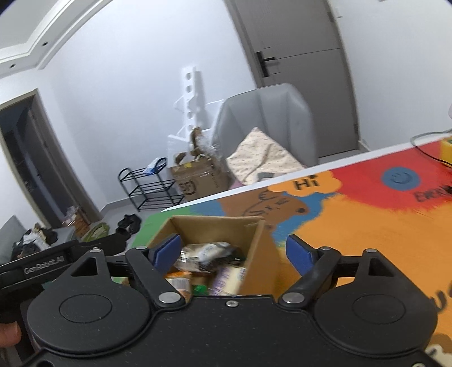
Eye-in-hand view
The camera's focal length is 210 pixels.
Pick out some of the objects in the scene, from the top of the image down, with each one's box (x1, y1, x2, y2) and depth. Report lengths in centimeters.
1. gray door: [231, 0, 358, 157], 140.8 cm
2. gray chair: [212, 84, 318, 166], 96.5 cm
3. patterned cream pillow: [227, 128, 305, 185], 100.0 cm
4. brown cardboard box: [170, 156, 230, 201], 182.1 cm
5. black metal shoe rack: [118, 158, 184, 212], 238.8 cm
6. brown cardboard box: [63, 209, 90, 239], 232.2 cm
7. black shoe: [128, 214, 142, 235], 197.5 cm
8. black shoe: [118, 214, 132, 229], 202.9 cm
9. brown cardboard box: [148, 215, 279, 295], 27.5 cm
10. clear plastic package: [175, 242, 234, 272], 27.0 cm

